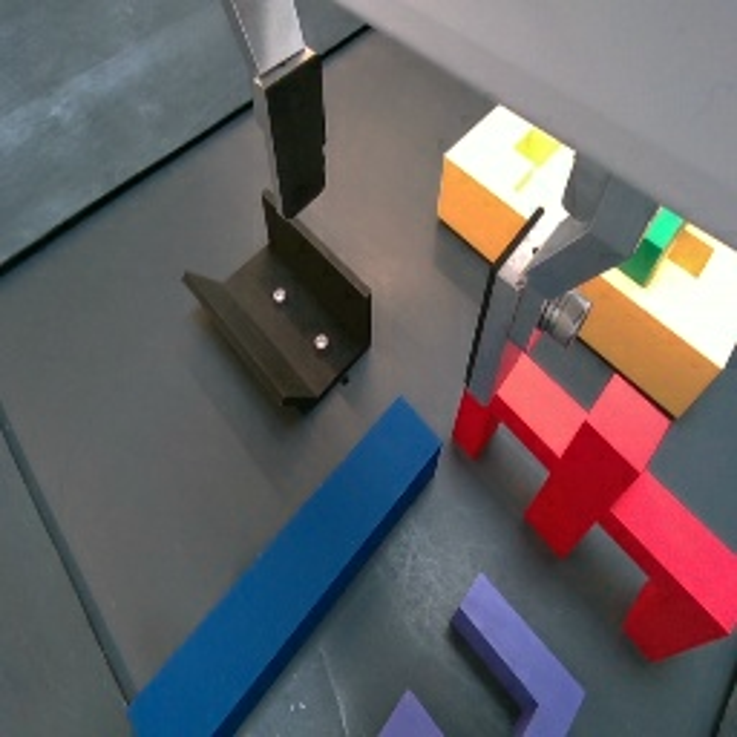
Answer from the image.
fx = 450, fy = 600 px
The point at (x=675, y=430) appears at a camera distance of 12.9 inches.
Measured point to point, the point at (x=18, y=447) and the point at (x=390, y=701) are 11.3 inches apart.
Looking through the camera, the point at (x=390, y=701) is about 9.9 inches away.
